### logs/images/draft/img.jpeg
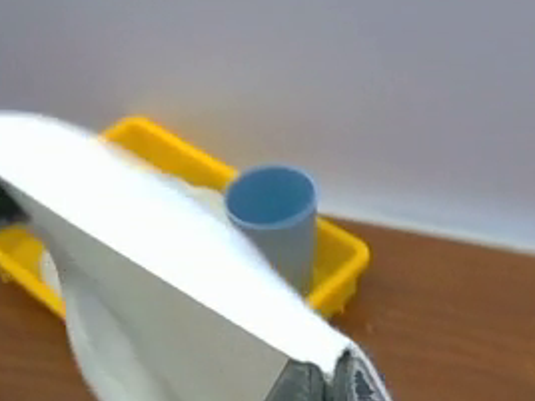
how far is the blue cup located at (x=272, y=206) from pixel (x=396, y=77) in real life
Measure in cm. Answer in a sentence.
The estimated distance from the blue cup located at (x=272, y=206) to pixel (x=396, y=77) is 18.1 centimetres.
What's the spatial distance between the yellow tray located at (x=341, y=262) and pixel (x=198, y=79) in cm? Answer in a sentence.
A straight line from the yellow tray located at (x=341, y=262) to pixel (x=198, y=79) would be 26.8 centimetres long.
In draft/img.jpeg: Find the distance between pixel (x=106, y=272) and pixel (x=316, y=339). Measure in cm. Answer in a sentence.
The 3D distance between pixel (x=106, y=272) and pixel (x=316, y=339) comes to 7.5 centimetres.
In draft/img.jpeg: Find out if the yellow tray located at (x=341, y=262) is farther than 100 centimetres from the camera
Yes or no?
no
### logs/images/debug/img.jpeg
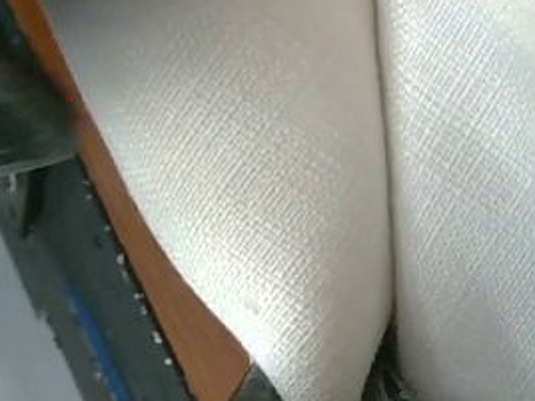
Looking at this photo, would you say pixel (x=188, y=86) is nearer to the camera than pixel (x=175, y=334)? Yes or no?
yes
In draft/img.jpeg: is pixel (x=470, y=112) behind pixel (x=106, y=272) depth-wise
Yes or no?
yes
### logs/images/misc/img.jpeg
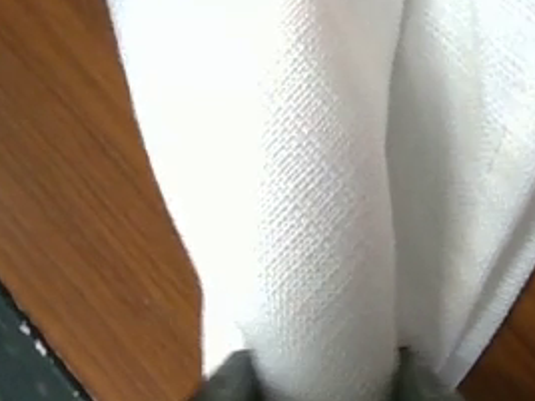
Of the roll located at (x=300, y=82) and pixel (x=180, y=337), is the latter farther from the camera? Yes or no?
yes
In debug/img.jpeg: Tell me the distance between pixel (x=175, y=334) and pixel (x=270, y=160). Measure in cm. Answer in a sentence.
Measured point to point, pixel (x=175, y=334) and pixel (x=270, y=160) are 14.4 centimetres apart.
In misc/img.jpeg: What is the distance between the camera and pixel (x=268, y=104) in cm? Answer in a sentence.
The estimated depth of pixel (x=268, y=104) from the camera is 11.7 centimetres.
